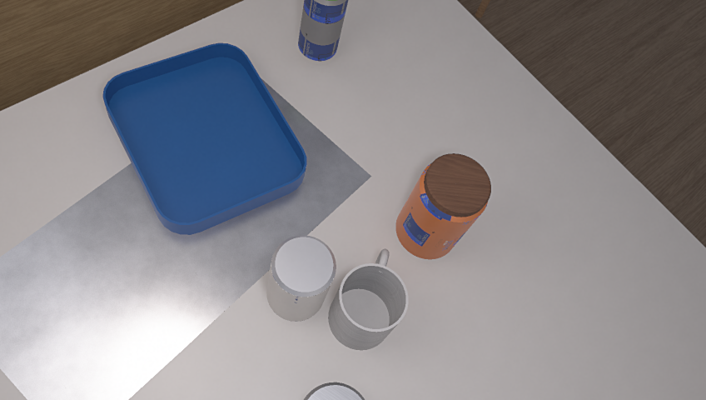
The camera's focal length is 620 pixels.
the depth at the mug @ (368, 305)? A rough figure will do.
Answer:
roughly 81 centimetres
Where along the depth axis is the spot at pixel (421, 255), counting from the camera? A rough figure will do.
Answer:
roughly 84 centimetres
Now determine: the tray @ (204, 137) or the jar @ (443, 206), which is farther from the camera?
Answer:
the tray
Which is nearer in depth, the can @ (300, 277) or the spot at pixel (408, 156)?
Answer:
the can @ (300, 277)
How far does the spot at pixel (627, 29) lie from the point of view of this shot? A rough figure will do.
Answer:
roughly 247 centimetres
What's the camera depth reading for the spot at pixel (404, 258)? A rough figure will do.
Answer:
roughly 85 centimetres
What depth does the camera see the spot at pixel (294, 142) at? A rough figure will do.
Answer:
roughly 88 centimetres
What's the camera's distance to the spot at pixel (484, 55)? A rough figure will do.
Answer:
roughly 104 centimetres
